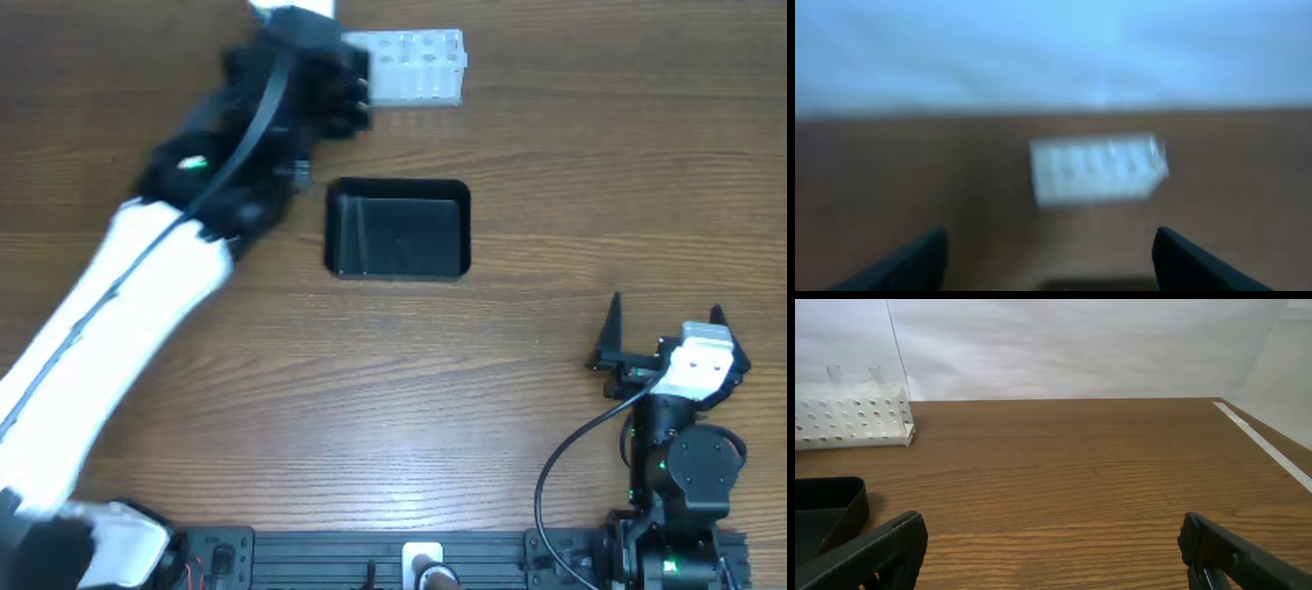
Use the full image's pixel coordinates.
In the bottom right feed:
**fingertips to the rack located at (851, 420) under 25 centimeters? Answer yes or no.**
No

